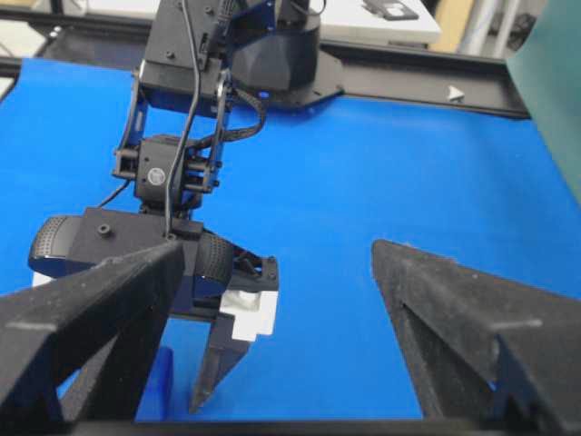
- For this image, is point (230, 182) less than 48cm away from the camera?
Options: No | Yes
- No
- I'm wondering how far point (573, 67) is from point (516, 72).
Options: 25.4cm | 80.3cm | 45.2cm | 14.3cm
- 14.3cm
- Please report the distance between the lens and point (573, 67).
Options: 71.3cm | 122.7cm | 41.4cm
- 71.3cm
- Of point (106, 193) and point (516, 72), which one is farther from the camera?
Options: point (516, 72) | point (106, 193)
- point (516, 72)
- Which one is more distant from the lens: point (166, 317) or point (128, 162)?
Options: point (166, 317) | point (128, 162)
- point (128, 162)
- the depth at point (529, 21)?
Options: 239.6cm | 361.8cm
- 239.6cm
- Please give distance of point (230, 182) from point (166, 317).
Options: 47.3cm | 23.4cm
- 47.3cm
